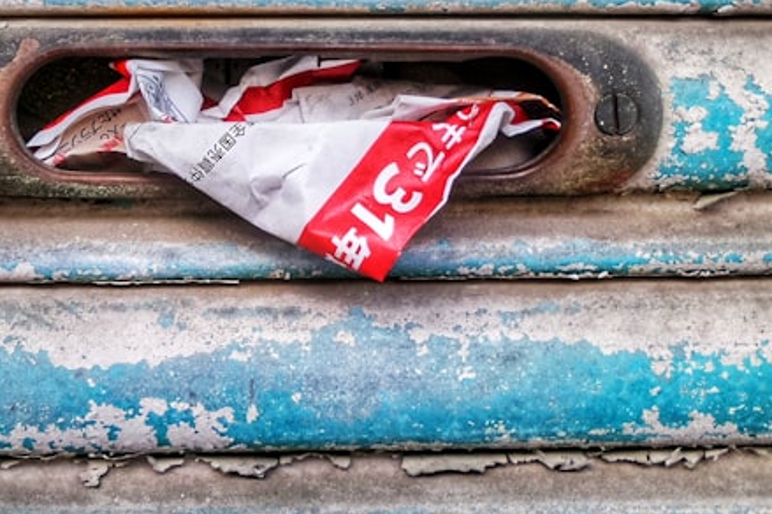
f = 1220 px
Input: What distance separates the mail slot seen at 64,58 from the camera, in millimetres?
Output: roughly 364 millimetres
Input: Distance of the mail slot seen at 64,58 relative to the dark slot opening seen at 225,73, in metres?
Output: roughly 0.049 metres
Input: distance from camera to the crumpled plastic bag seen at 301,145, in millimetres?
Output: roughly 342 millimetres
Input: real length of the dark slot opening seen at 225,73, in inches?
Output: roughly 6.5 inches
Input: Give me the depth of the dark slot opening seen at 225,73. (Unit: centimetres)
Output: roughly 37.1 centimetres
